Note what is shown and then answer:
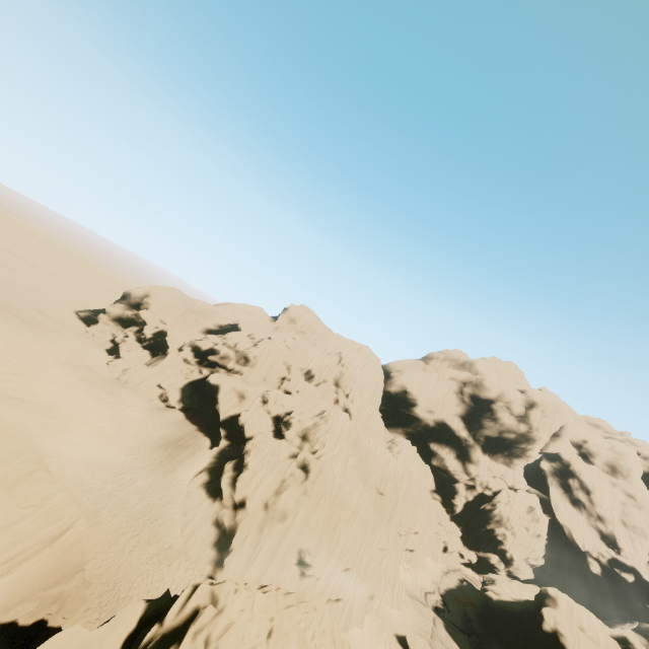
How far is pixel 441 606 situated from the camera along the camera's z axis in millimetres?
45000

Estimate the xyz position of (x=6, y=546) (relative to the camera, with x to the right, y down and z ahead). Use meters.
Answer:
(-14.75, 10.28, 15.05)

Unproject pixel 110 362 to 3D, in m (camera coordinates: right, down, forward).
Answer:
(-35.13, 6.23, 53.16)

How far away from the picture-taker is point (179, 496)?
30.5m

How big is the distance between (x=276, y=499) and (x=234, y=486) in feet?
14.8

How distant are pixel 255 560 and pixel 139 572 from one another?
26.6ft

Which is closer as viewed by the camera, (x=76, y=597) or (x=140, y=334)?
(x=76, y=597)

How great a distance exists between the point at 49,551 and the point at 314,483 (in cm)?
2062

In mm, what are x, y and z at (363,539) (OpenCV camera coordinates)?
(3673, 20275, 30531)

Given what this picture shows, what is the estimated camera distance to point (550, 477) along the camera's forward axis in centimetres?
7962

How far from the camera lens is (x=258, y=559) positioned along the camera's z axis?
2578 cm

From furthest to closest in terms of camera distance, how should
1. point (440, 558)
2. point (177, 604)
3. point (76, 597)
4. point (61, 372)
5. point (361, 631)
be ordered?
1. point (440, 558)
2. point (61, 372)
3. point (361, 631)
4. point (76, 597)
5. point (177, 604)

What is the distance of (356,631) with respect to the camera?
3066 cm

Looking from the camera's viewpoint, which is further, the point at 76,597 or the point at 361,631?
the point at 361,631

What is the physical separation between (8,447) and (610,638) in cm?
6091

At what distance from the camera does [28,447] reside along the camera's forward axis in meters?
19.3

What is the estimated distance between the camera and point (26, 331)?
40.9 meters

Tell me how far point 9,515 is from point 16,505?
0.90m

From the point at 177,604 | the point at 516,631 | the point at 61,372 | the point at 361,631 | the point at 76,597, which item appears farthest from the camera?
the point at 516,631

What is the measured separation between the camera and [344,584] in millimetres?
29000

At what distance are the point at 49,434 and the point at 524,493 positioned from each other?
89.6 m

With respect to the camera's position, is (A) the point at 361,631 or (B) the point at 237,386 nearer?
(A) the point at 361,631

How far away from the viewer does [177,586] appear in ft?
74.4
